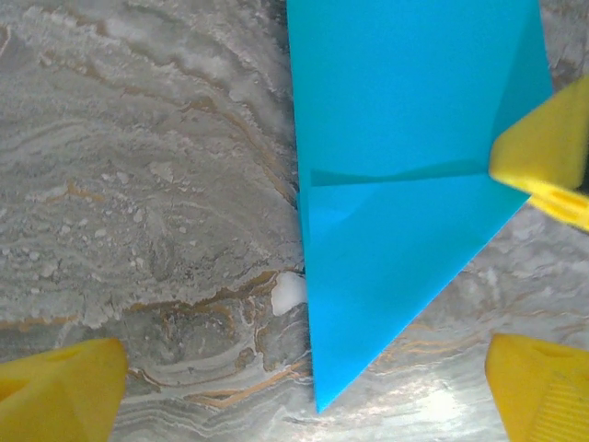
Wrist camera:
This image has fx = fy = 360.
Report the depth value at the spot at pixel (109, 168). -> about 146 millimeters
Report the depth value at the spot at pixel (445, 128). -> about 144 millimeters
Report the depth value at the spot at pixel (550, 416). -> about 71 millimeters
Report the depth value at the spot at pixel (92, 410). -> about 81 millimeters
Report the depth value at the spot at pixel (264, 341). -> about 156 millimeters
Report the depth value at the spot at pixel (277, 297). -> about 158 millimeters
